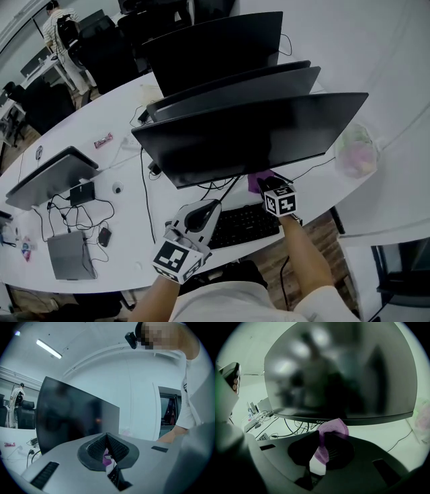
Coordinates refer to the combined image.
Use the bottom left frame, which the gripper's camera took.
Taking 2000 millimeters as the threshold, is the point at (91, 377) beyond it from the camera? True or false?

False

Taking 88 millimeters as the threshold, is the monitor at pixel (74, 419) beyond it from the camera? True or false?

True

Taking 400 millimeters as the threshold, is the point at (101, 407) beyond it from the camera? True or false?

False

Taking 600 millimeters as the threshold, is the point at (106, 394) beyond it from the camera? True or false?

True

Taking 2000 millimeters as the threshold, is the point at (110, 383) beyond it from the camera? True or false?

False

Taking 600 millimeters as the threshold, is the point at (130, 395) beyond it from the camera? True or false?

True

